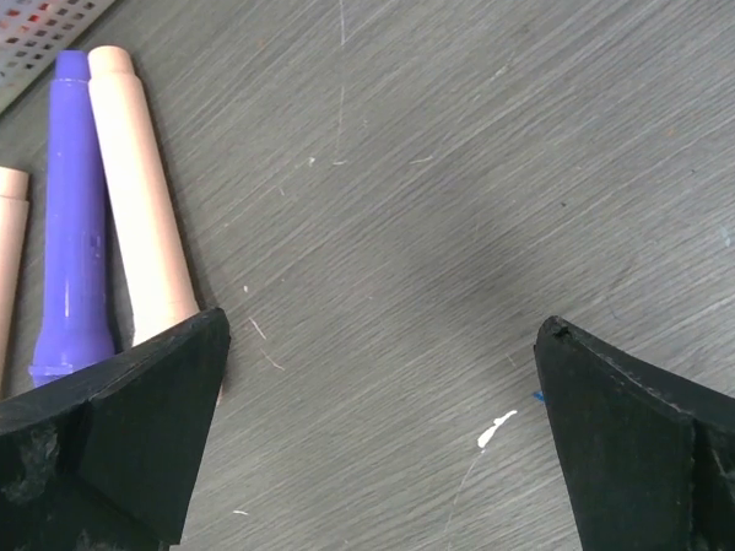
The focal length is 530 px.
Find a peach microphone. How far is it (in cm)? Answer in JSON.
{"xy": [138, 189], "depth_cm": 31.9}
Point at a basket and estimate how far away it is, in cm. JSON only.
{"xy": [4, 14], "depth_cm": 29.8}
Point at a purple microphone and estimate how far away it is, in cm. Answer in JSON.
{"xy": [76, 345], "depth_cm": 31.8}
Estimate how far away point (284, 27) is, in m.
0.314
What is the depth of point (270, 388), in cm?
31.7
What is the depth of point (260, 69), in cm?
31.9
